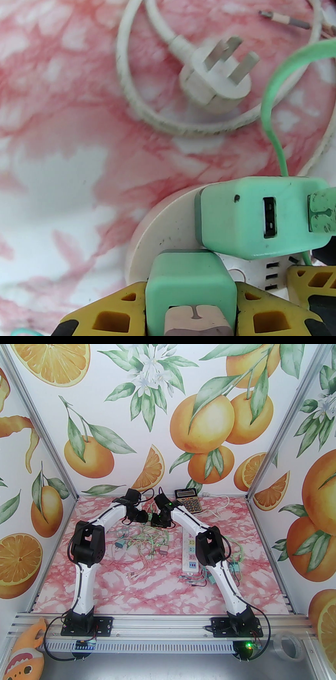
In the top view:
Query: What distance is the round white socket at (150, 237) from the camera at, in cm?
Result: Approximately 10.7 centimeters
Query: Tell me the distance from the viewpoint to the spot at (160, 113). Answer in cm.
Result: Approximately 14.2 centimeters
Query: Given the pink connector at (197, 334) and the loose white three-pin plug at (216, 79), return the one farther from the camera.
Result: The loose white three-pin plug
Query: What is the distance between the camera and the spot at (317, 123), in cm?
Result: Approximately 15.8 centimeters
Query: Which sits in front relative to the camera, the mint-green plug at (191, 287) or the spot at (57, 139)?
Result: The mint-green plug at (191, 287)
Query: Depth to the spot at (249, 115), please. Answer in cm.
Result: Approximately 14.5 centimeters
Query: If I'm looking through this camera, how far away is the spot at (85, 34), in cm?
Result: Approximately 13.5 centimeters
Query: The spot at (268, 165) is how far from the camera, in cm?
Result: Approximately 15.3 centimeters
